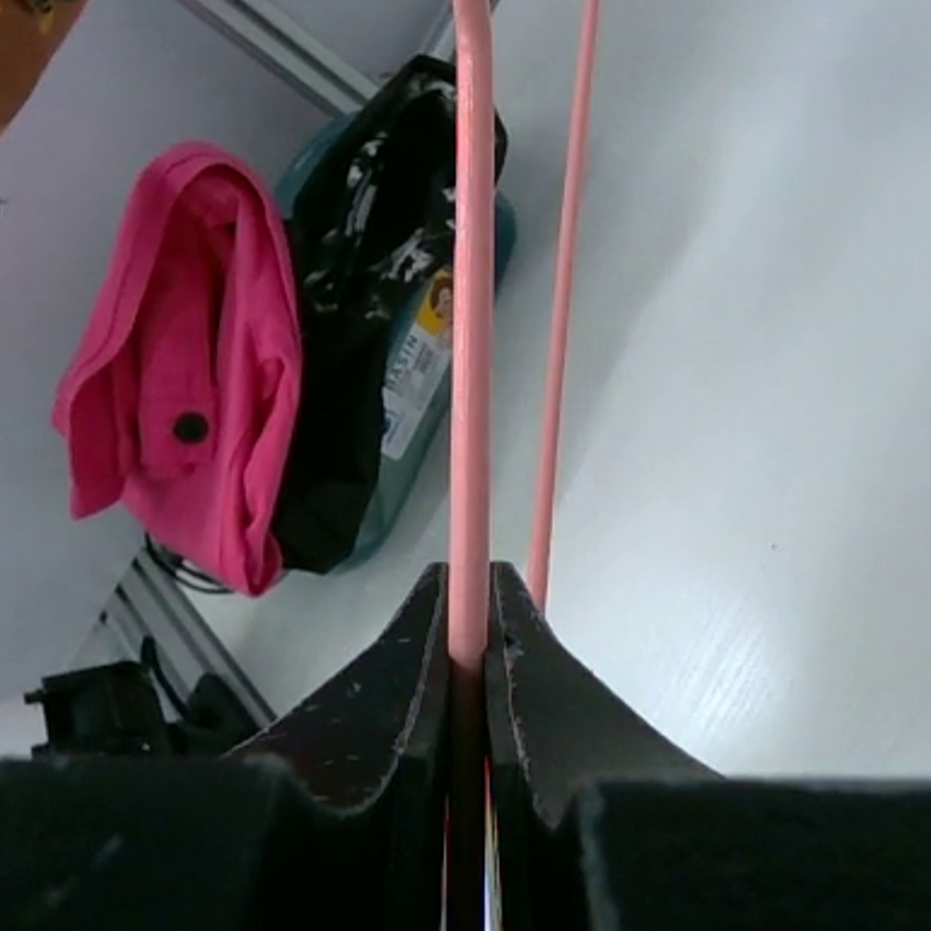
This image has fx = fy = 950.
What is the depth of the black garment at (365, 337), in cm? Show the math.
Actual size ≈ 26.4 cm
Endpoints: (355, 540), (377, 95)
Apparent size = √((377 - 355)² + (540 - 95)²) = 446 px
Depth = focal length · actual size / apparent size = 950 · 26.4 / 446 = 56.2 cm
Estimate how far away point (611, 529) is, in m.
0.534
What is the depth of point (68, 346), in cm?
78.4
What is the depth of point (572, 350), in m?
0.606
